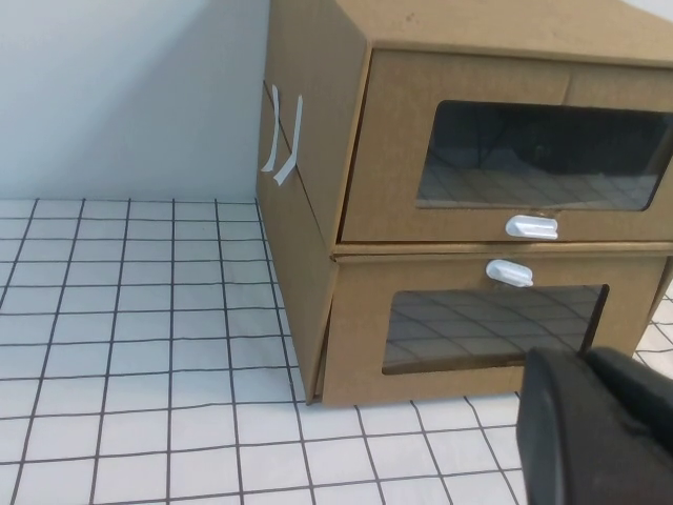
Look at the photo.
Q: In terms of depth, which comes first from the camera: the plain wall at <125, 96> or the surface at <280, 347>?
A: The surface at <280, 347>.
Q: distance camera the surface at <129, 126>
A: 69.6 cm.
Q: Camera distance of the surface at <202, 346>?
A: 54.9 cm.
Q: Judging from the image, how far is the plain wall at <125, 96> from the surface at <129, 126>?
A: 3.4 cm.
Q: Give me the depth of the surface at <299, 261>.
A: 52.9 cm.
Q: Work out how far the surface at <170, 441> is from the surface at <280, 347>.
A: 12.9 cm.
